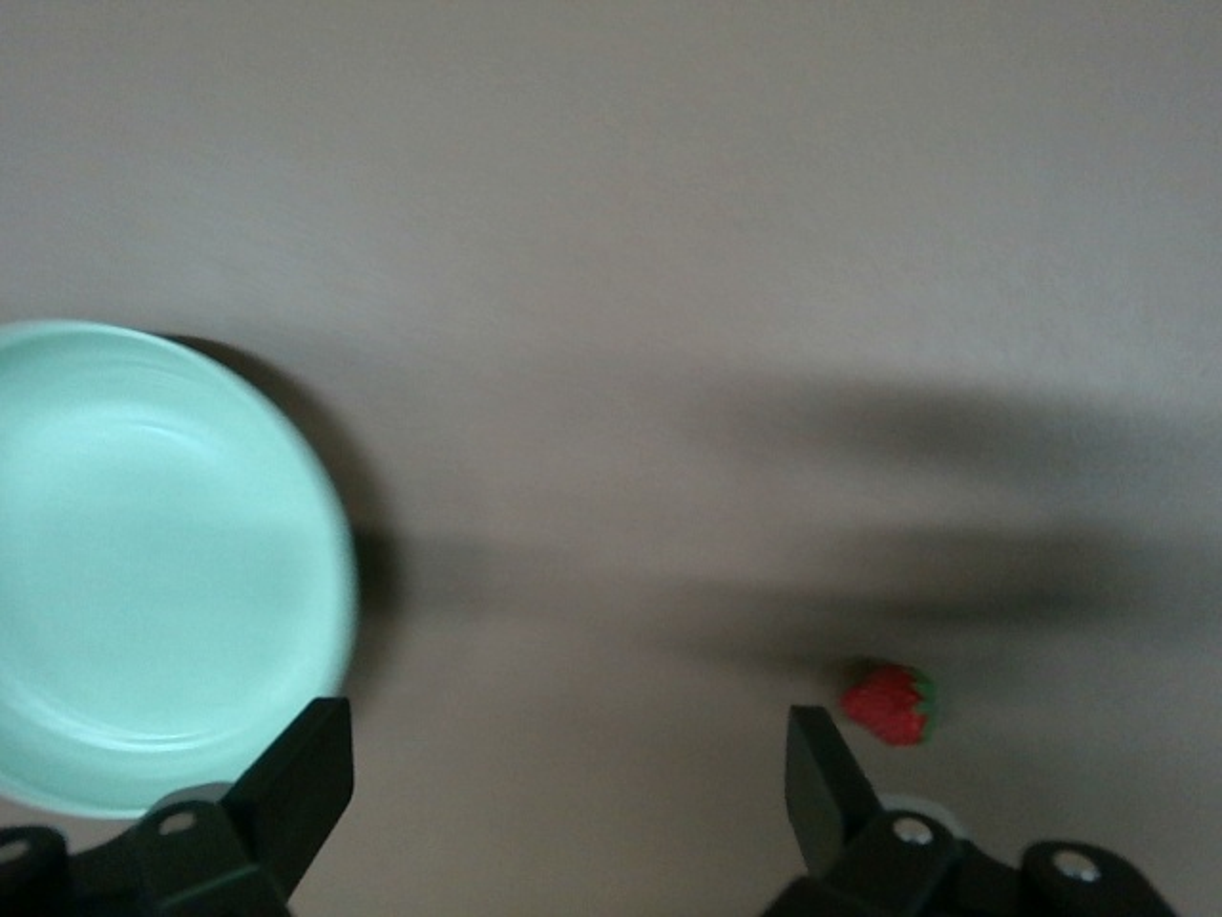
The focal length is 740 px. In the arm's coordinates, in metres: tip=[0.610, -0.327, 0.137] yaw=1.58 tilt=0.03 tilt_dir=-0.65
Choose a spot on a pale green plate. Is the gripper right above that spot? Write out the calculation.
Pale green plate: pixel (180, 583)
Spot straight below the gripper: (598, 580)
Error right in the image: about -0.173 m
Error up in the image: about 0.002 m
Image right, in the arm's axes = (cos(yaw), sin(yaw)) = (cos(1.58), sin(1.58)) = (-0.009, 1.000)
Image up, in the arm's axes = (-sin(yaw), cos(yaw)) = (-1.000, -0.009)
Move = error right * image right + error up * image up = -0.173 * (-0.009, 1.000) + 0.002 * (-1.000, -0.009) = (0.000, -0.173) m
New position = tip + move = (0.610, -0.327) + (0.000, -0.173) = (0.610, -0.500) m
Length of the move = sqrt(0.000^2 + (-0.173)^2) = 0.173 m
Lined up (within 0.02 m)? 0.173 >= 0.02, so no
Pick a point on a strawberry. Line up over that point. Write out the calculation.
Strawberry: pixel (892, 698)
Spot straight below the gripper: (598, 580)
Error right in the image: about 0.115 m
Error up in the image: about -0.043 m
Image right, in the arm's axes = (cos(yaw), sin(yaw)) = (cos(1.58), sin(1.58)) = (-0.009, 1.000)
Image up, in the arm's axes = (-sin(yaw), cos(yaw)) = (-1.000, -0.009)
Move = error right * image right + error up * image up = 0.115 * (-0.009, 1.000) + (-0.043) * (-1.000, -0.009) = (0.042, 0.115) m
New position = tip + move = (0.610, -0.327) + (0.042, 0.115) = (0.652, -0.212) m
Length of the move = sqrt(0.042^2 + 0.115^2) = 0.122 m
Lined up before the move (within 0.02 m)? 0.122 >= 0.02, so no
